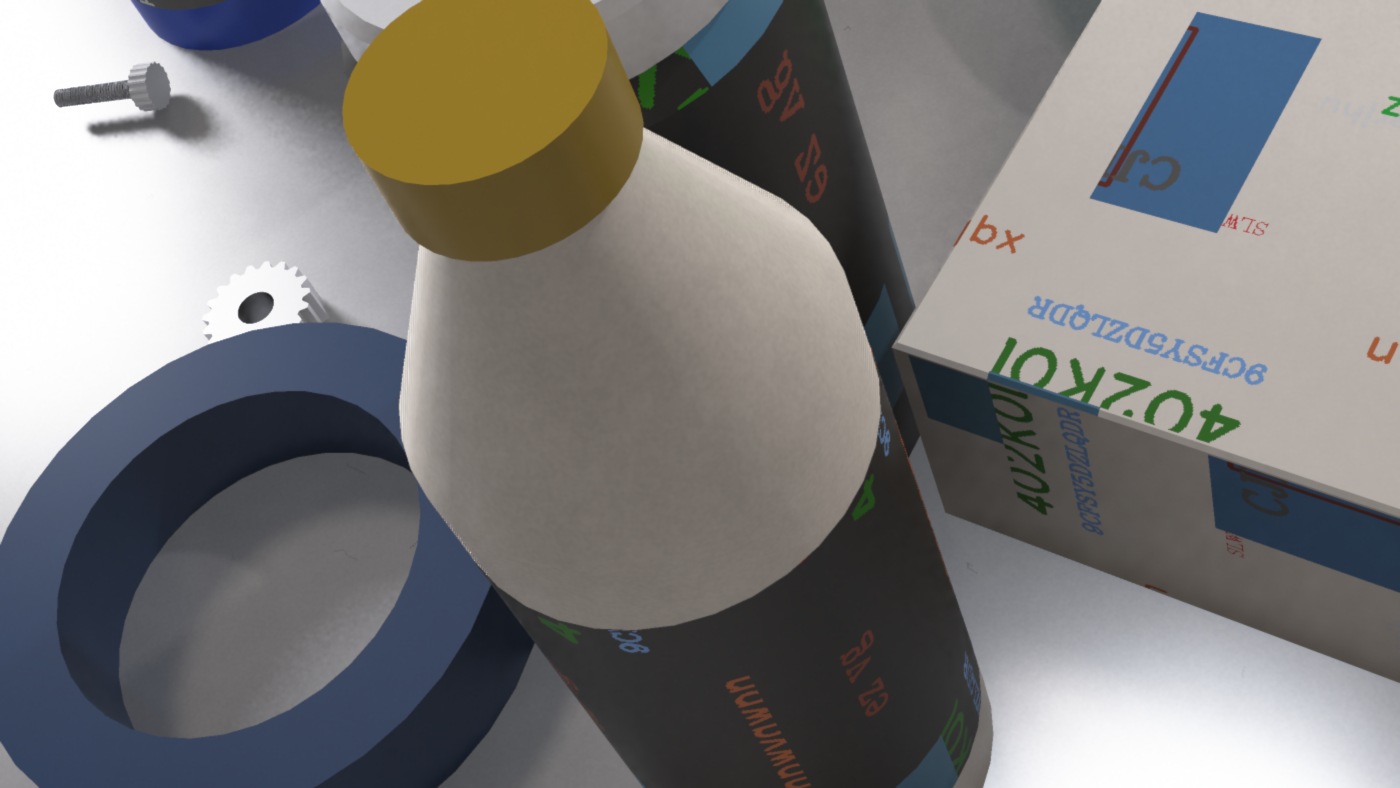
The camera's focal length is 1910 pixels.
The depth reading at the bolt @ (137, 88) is 478 mm.
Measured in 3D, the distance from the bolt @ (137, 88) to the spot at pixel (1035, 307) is 264 mm.
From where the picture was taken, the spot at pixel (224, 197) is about 462 mm away.
